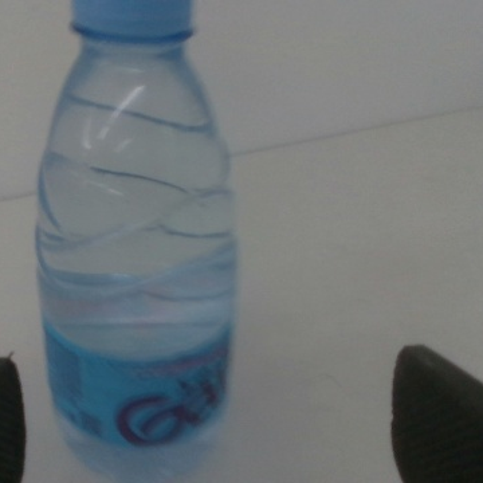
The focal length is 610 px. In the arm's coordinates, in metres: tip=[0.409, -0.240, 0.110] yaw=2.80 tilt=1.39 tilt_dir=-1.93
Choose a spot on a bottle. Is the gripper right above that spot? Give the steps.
Bottle: at (113, 366)
Where the gripper would land: below the image
Offset right in the image ≈ -0.024 m
Offset up in the image ≈ 0.054 m
Image right, in the arm's axes = (cos(yaw), sin(yaw)) = (cos(2.80), sin(2.80)) = (-0.942, 0.335)
Image up, in the arm's axes = (-sin(yaw), cos(yaw)) = (-0.335, -0.942)
Move = offset right × image right + offset up × image up = -0.024 × (-0.942, 0.335) + 0.054 × (-0.335, -0.942) = (0.005, -0.059) m
New position = tip + move = (0.409, -0.240) + (0.005, -0.059) = (0.414, -0.299) m
Distance to move = √(0.005² + (-0.059)²) = 0.059 m
Lined up (within 0.02 m)? 0.059 ≥ 0.02, so no
